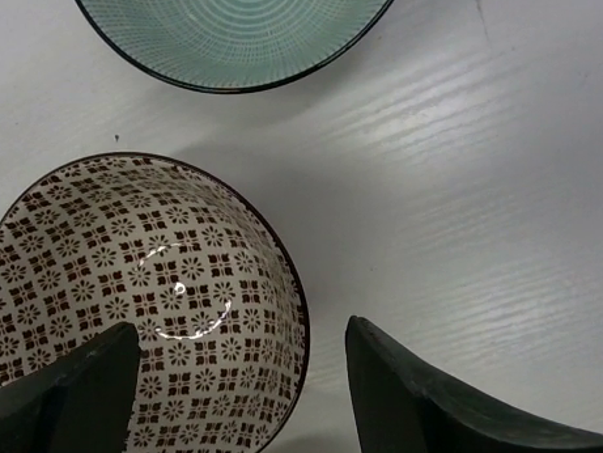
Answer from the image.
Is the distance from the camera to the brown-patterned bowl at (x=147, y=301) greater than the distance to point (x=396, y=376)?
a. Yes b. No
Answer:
a. Yes
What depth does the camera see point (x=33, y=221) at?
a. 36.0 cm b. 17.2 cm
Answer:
b. 17.2 cm
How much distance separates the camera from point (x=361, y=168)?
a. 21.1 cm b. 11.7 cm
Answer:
a. 21.1 cm
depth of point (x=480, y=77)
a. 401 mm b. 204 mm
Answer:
b. 204 mm
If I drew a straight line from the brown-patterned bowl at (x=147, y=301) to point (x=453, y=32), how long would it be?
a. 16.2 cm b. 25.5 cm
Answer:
a. 16.2 cm
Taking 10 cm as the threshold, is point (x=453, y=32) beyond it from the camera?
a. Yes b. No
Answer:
a. Yes
